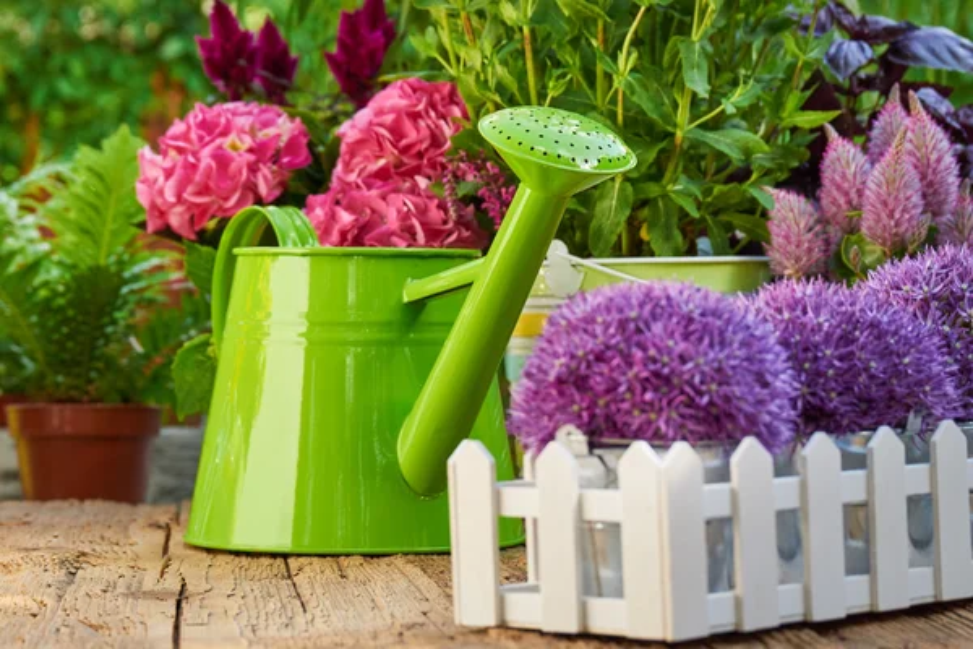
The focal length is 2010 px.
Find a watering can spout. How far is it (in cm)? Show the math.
Location: (501, 276)
Endpoints: (411, 484), (573, 114)
Apparent span = sqrt((573 - 411)^2 + (484 - 114)^2) = 404 px
Real span ≈ 23.7 cm
Depth = focal length * real span / apparent span = 2010 * 23.7 / 404 = 117.9 cm
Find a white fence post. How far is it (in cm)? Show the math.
Location: (641, 541)
Endpoints: (638, 442), (646, 638)
Apparent span = sqrt((646 - 638)^2 + (638 - 442)^2) = 196 px
Real span ≈ 9.8 cm
Depth = focal length * real span / apparent span = 2010 * 9.8 / 196 = 100.5 cm
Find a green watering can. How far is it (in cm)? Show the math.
Location: (373, 361)
Endpoints: (214, 545), (581, 117)
Apparent span = sqrt((581 - 214)^2 + (545 - 117)^2) = 564 px
Real span ≈ 36.7 cm
Depth = focal length * real span / apparent span = 2010 * 36.7 / 564 = 130.8 cm
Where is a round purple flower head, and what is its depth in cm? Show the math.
Location: (655, 370)
Endpoints: (526, 367), (795, 377)
Apparent span = sqrt((795 - 526)^2 + (377 - 367)^2) = 269 px
Real span ≈ 13.7 cm
Depth = focal length * real span / apparent span = 2010 * 13.7 / 269 = 102.4 cm
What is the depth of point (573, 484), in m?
1.019
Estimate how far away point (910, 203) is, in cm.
130.4
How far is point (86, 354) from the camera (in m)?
1.828
